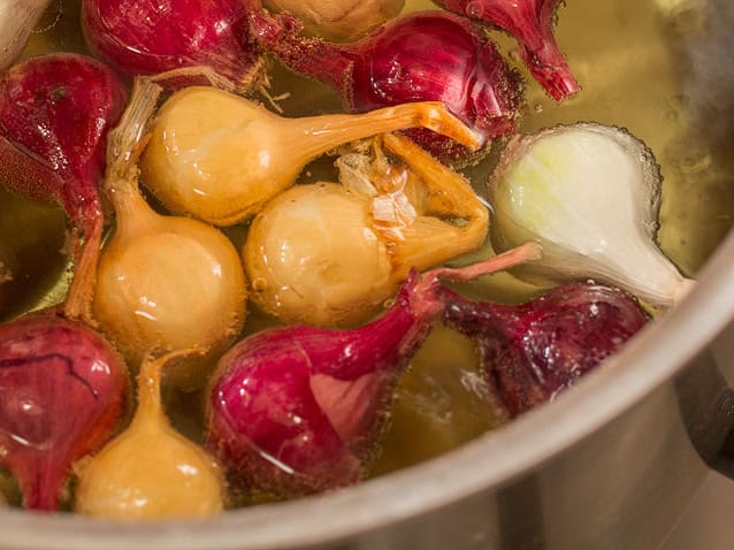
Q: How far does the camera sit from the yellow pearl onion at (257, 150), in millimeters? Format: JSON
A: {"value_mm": 356}
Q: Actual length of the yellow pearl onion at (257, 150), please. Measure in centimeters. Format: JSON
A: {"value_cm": 4.9}
